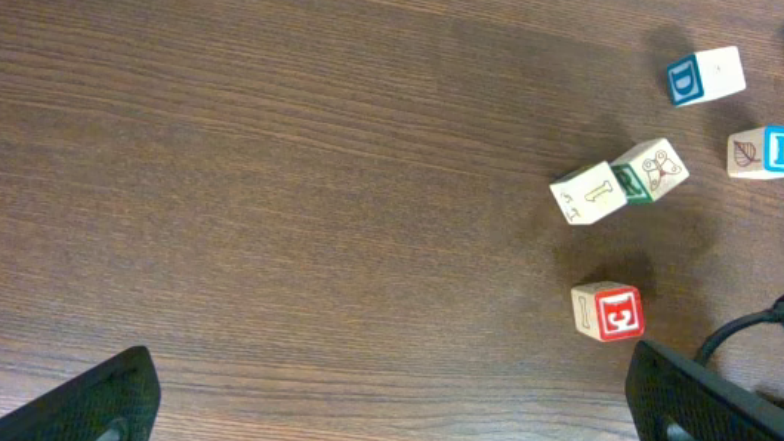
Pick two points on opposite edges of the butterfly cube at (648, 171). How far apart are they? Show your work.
Real size ≈ 3.4 cm
Edges: (633, 149), (664, 194)
Size in pixels = √((664 − 633)² + (194 − 149)²) = 55 px
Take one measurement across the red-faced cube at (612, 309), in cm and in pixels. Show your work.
Real size ≈ 4.2 cm
Edges: (574, 316), (641, 305)
Size in pixels = √((641 − 574)² + (316 − 305)²) = 68 px
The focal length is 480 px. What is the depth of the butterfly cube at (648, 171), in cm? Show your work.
Depth = focal length × real size ÷ size in pixels = 480 × 3.4 ÷ 55 = 29.7 cm
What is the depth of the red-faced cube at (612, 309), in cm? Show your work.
Depth = focal length × real size ÷ size in pixels = 480 × 4.2 ÷ 68 = 29.6 cm
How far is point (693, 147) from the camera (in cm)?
34.0
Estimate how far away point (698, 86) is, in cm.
31.3
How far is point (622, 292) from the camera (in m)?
0.297
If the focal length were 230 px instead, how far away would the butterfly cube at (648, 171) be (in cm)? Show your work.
Depth = focal length × real size ÷ size in pixels = 230 × 3.4 ÷ 55 = 14.2 cm
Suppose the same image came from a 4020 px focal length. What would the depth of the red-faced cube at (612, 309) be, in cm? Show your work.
Depth = focal length × real size ÷ size in pixels = 4020 × 4.2 ÷ 68 = 248.3 cm
